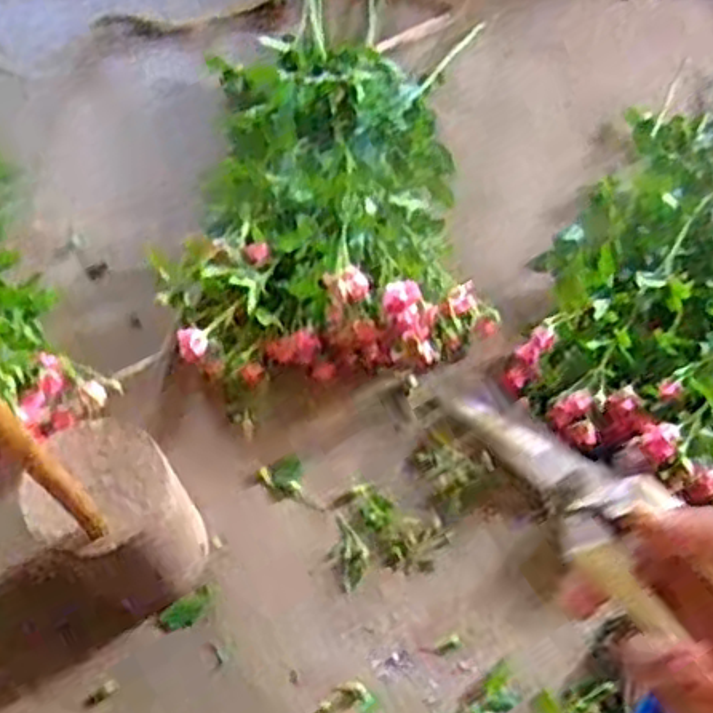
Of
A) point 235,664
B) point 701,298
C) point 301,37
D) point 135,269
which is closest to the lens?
point 235,664

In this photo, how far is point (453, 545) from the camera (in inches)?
37.50

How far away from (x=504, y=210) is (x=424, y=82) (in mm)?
213

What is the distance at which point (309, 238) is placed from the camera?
1.082 meters

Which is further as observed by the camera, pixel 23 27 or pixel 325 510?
pixel 23 27

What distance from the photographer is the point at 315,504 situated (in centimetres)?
99.6

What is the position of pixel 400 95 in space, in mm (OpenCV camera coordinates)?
(59, -336, 1238)

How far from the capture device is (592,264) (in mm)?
1052

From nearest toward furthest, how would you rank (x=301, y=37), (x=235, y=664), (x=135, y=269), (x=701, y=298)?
(x=235, y=664) < (x=701, y=298) < (x=135, y=269) < (x=301, y=37)

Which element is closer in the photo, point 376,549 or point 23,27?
point 376,549

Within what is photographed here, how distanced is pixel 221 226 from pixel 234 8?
46.4cm

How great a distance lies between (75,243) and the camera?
119.1cm

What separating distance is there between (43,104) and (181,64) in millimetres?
196

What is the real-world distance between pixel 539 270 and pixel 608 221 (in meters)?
0.099

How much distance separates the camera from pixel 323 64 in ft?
4.031

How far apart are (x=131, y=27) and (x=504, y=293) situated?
2.107ft

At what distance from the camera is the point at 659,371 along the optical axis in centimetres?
99.7

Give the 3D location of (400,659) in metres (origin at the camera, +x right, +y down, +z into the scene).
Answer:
(0.043, 0.297, 0.906)

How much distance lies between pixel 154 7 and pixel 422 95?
43.9cm

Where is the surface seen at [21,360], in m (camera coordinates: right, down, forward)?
(-0.334, 0.006, 0.981)

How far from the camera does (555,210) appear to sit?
1.149 m

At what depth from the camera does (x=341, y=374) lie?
104.8cm

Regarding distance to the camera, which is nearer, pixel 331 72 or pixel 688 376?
pixel 688 376
